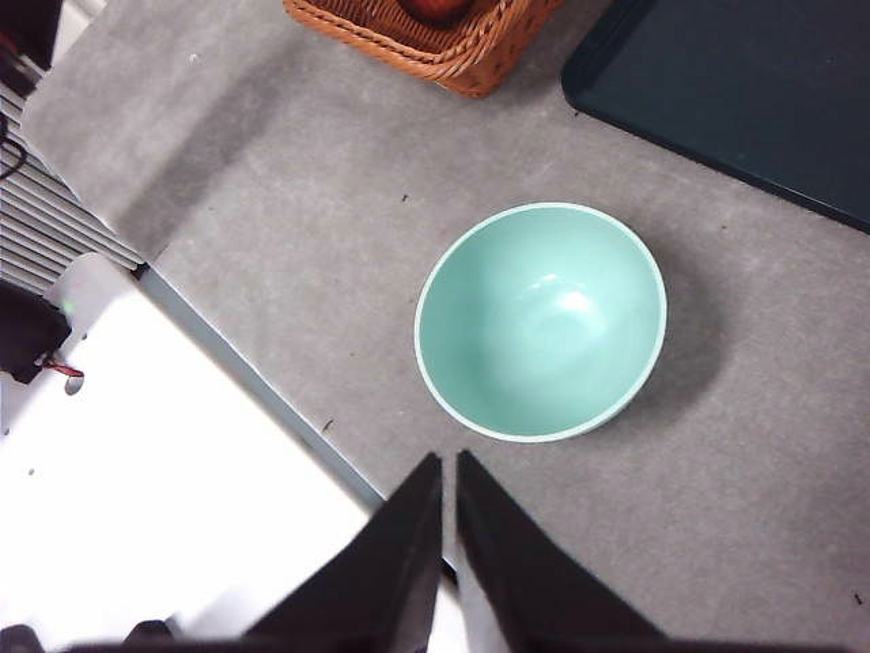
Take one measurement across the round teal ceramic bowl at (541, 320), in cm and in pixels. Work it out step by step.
Actual size ≈ 11.5 cm
Edge pixels: (415, 322), (665, 322)
Size in the image = 665 − 415 = 250 px
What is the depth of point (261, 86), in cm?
50.7
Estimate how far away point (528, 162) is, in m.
0.384
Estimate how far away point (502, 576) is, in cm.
7.8
